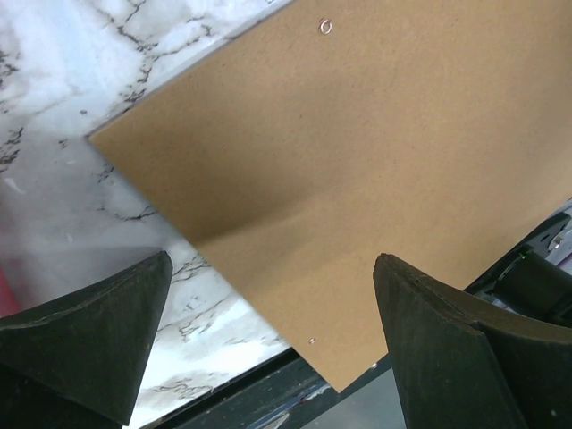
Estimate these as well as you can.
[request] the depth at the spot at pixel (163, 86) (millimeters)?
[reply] Approx. 113 millimeters.
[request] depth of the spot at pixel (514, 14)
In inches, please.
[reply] Approx. 7.0 inches.
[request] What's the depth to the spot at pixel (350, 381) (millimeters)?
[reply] Approx. 328 millimeters.
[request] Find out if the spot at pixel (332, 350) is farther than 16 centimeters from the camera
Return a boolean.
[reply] True
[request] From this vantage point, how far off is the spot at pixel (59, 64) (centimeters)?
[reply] Approx. 9.7 centimeters.
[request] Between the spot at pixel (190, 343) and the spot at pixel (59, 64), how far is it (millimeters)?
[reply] Approx. 147 millimeters.
